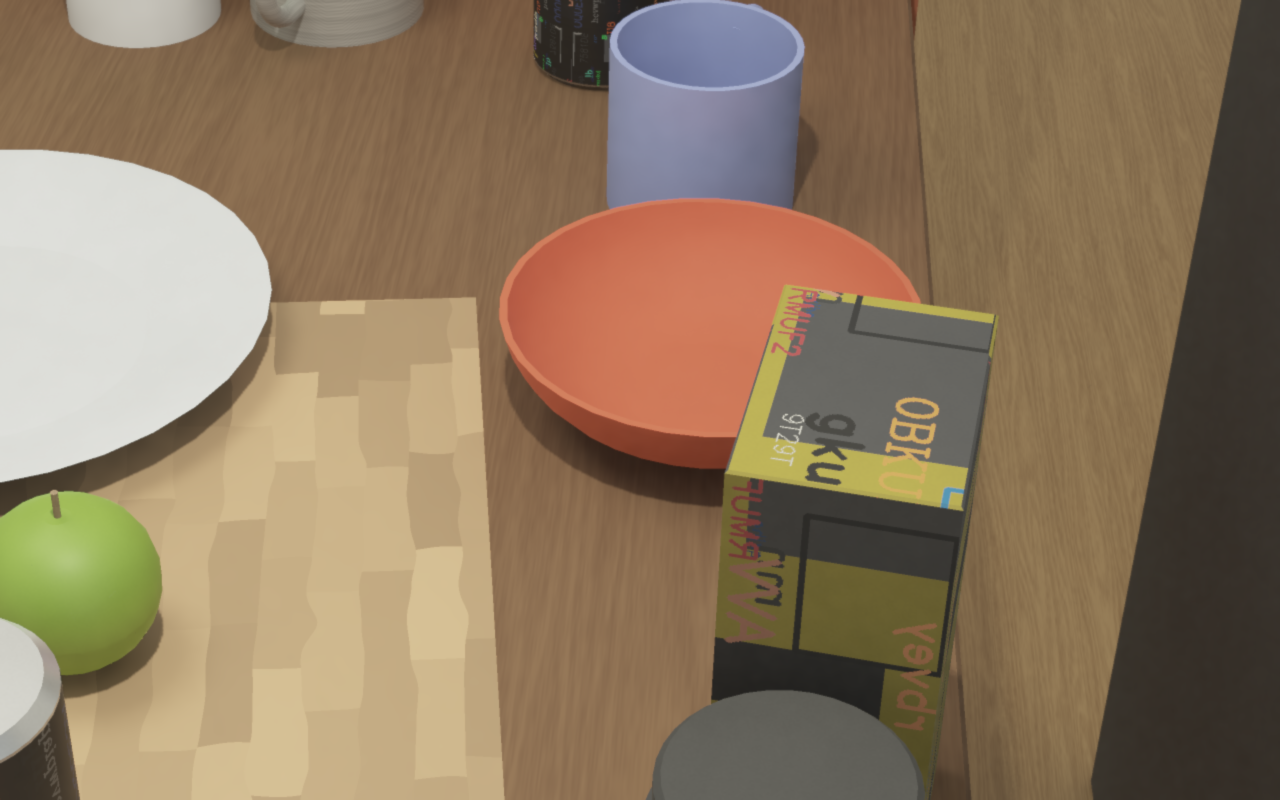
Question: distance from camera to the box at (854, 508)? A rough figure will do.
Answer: 0.62 m

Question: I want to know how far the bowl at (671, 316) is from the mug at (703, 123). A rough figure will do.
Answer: 0.09 m

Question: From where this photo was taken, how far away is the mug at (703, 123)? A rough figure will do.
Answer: 1.01 m

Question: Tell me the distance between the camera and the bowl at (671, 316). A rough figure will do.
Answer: 0.99 m

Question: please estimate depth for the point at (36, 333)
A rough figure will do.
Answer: 0.98 m

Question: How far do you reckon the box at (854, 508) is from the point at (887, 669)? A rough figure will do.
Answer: 0.06 m

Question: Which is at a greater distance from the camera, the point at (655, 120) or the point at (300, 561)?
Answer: The point at (655, 120)

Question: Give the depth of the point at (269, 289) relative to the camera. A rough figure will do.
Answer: 0.98 m

